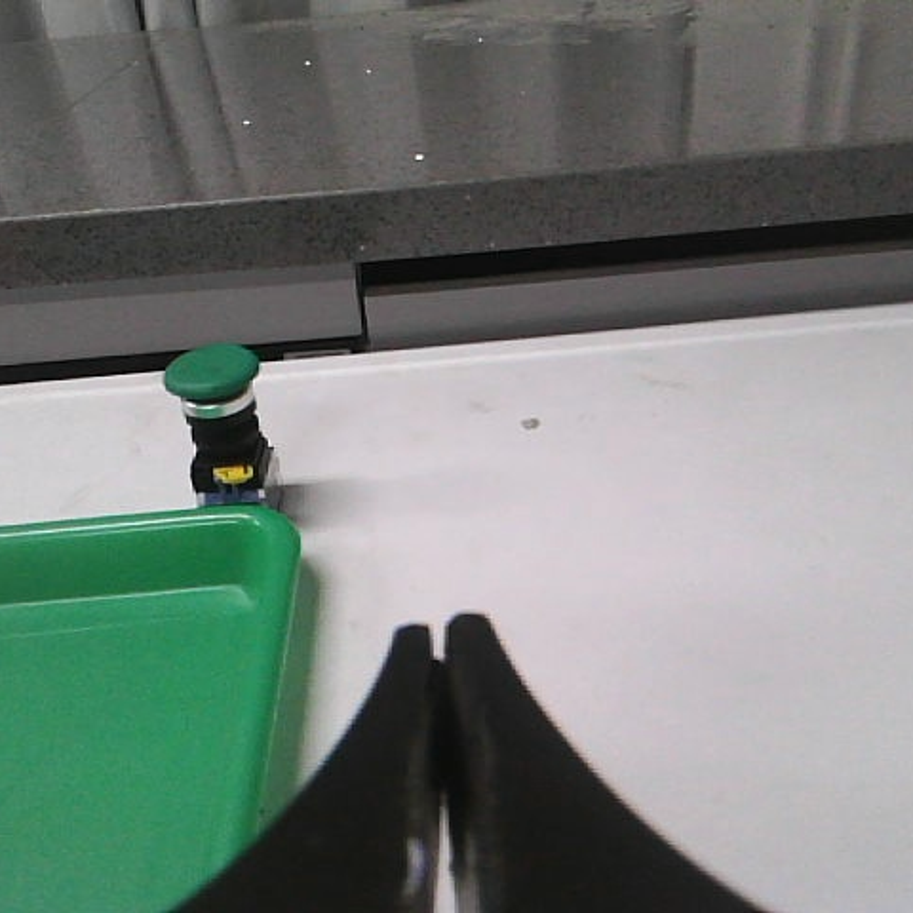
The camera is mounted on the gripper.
left/right shift for the green button at pixel 221,428 (millimetres; count right as positive)	-91
remaining gripper advance to the green button at pixel 221,428 (millimetres)	257
